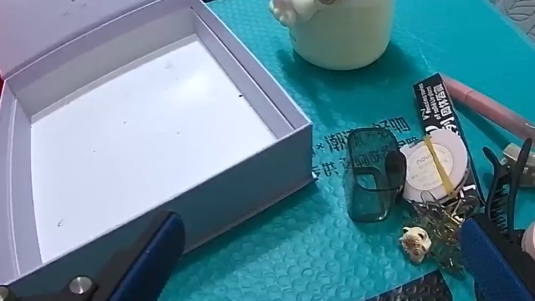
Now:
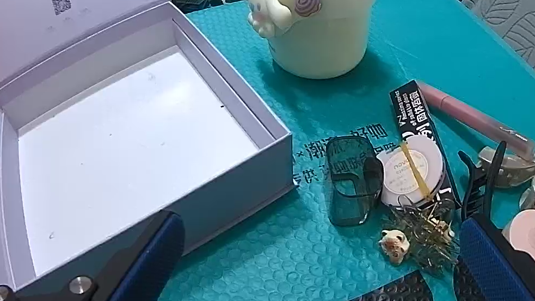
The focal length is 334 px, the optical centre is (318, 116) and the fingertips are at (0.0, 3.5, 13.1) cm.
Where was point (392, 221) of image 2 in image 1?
[414, 218]
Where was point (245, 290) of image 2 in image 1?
[257, 286]
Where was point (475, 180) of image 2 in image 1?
[500, 178]
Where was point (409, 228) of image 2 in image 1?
[431, 226]
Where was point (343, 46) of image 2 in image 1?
[366, 36]
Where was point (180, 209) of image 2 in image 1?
[187, 204]
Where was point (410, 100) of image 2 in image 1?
[434, 93]
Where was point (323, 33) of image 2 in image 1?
[345, 22]
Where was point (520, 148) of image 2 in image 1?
out of view
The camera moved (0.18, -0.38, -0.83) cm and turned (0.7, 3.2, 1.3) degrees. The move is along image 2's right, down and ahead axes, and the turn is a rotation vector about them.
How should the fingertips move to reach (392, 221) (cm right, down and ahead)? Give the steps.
In image 1: (414, 218)
Lens distortion: small
Without the rotation = (414, 218) rotated by (-0.7, -3.2, -1.3) degrees = (397, 219)
Parallax in x = 397 - 392 = 5 px, too small to triangulate
Estimated depth ≈ 21.8 cm
Right of the camera ≈ 5.1 cm
Down from the camera ≈ 7.3 cm
Offset = (right, down, depth) - fingertips = (5.1, 7.3, 21.8) - (0.0, 3.5, 13.1) = (5.1, 3.8, 8.7) cm
Is that point where the fingertips would close? no
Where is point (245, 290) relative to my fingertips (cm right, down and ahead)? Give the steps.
In image 1: (257, 286)
Lens distortion: too large to triangulate
Estimated depth ≈ 18.1 cm
Right of the camera ≈ -4.5 cm
Down from the camera ≈ 10.6 cm
Offset = (right, down, depth) - fingertips = (-4.5, 10.6, 18.1) - (0.0, 3.5, 13.1) = (-4.5, 7.1, 5.0) cm
Is that point where the fingertips would close? no
